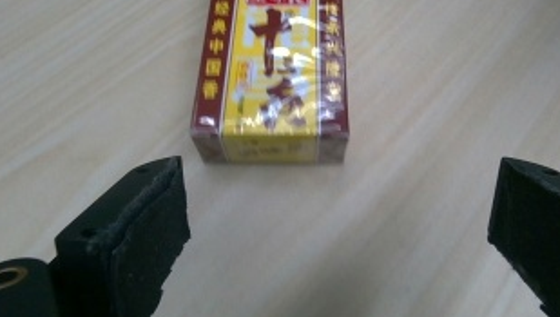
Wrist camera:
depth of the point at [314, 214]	0.16m.
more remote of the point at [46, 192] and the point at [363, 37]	The point at [363, 37].
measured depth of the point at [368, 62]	0.19m.
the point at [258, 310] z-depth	0.14m.
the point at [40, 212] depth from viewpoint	0.16m.
